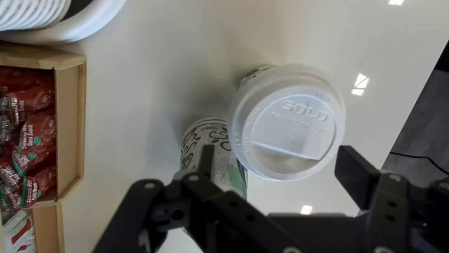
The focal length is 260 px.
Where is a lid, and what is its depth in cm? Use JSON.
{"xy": [287, 123], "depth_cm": 18.0}
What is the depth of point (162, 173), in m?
0.347
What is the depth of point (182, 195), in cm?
11.4
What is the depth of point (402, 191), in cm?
10.7
